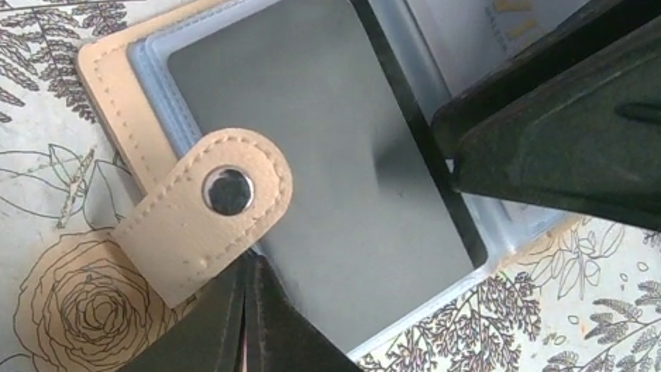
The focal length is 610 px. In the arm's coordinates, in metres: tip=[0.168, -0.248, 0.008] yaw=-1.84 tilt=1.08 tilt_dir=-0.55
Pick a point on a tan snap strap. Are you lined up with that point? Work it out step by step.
Tan snap strap: at (206, 213)
Spot straight below the gripper: (235, 270)
Gap right in the picture ≈ -0.020 m
Gap up in the picture ≈ 0.011 m
Picture right, in the arm's axes = (cos(yaw), sin(yaw)) = (cos(-1.84), sin(-1.84)) = (-0.266, -0.964)
Picture up, in the arm's axes = (-sin(yaw), cos(yaw)) = (0.964, -0.266)
Move = gap right * picture right + gap up * picture up = -0.020 * (-0.266, -0.964) + 0.011 * (0.964, -0.266) = (0.016, 0.016) m
Target = tip + move = (0.168, -0.248) + (0.016, 0.016) = (0.184, -0.232) m
Length of the move = sqrt(0.016^2 + 0.016^2) = 0.023 m
Lined up (within 0.02 m)? 0.023 >= 0.02, so no
